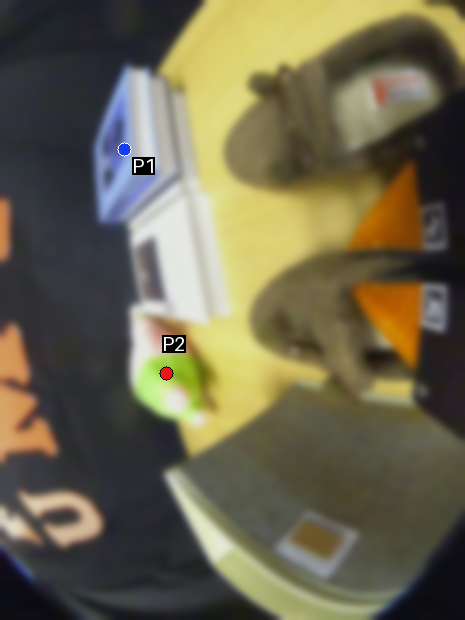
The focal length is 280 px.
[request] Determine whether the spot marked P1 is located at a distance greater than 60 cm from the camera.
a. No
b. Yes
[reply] a.
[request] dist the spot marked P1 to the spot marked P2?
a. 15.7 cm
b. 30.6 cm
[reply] b.
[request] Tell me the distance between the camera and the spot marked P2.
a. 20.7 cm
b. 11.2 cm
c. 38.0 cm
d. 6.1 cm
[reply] c.
